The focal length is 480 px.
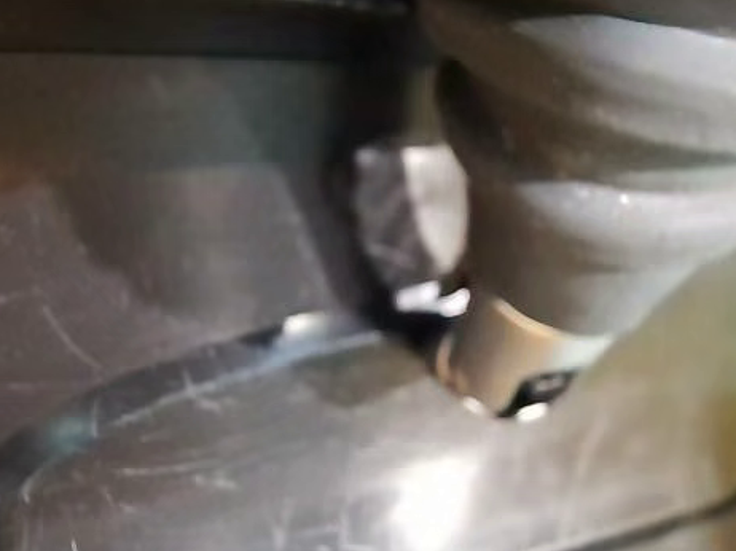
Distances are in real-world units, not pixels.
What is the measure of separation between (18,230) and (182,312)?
1.10 inches

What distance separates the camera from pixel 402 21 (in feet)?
0.251

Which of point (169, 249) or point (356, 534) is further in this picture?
point (356, 534)

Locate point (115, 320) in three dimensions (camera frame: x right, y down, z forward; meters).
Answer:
(-0.043, 0.008, 0.082)

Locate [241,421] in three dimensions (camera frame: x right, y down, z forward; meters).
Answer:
(-0.024, 0.027, 0.091)

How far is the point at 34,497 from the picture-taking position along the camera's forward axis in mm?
78

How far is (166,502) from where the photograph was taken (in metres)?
0.087

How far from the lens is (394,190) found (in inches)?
3.84

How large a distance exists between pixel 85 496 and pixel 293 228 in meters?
0.057

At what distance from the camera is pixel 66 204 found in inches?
3.01

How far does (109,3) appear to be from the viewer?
0.206 ft

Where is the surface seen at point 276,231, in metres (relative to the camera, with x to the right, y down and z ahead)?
(-0.018, -0.009, 0.094)

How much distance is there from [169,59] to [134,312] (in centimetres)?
4.3

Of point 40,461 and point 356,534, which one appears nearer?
point 40,461

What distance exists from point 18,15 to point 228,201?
39 millimetres

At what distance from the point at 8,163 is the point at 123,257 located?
21 millimetres

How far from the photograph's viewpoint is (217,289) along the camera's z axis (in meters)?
0.086

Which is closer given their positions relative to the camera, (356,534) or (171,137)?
(171,137)

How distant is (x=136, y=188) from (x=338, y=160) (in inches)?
1.42

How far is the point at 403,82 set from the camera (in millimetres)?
93

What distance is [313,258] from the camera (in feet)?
0.305
